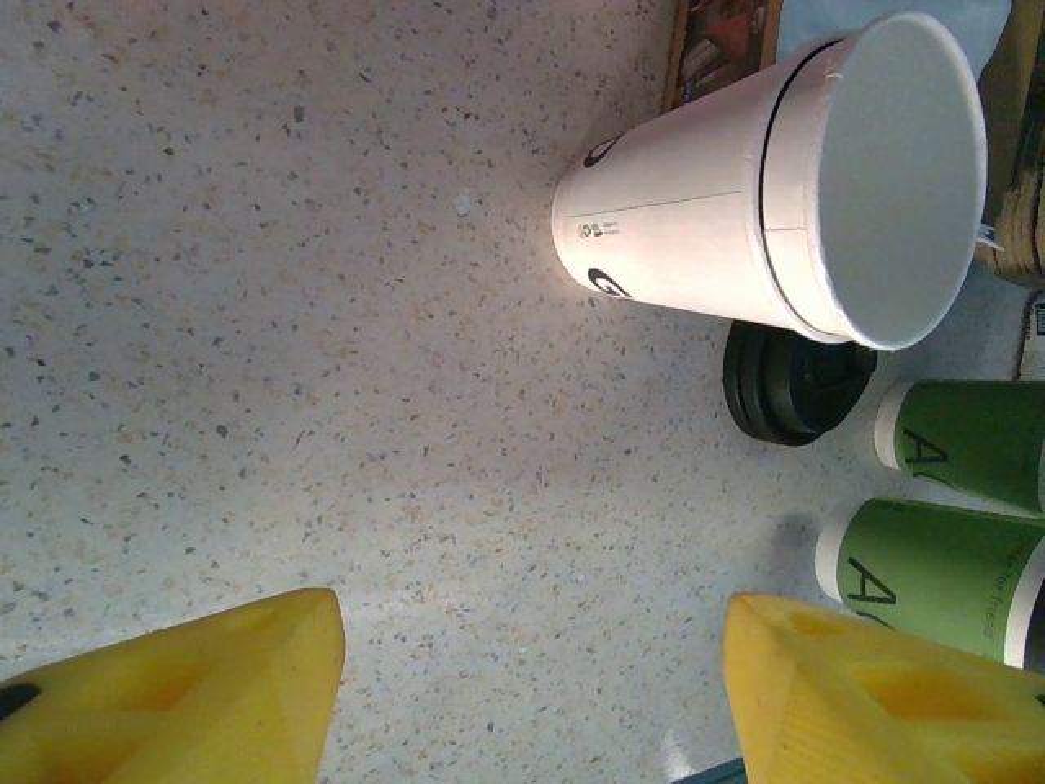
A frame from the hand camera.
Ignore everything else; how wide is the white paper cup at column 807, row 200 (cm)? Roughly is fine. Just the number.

8

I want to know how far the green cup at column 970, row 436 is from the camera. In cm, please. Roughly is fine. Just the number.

37

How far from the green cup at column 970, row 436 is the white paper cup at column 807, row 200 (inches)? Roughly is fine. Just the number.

12

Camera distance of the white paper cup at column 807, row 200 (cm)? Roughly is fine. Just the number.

15

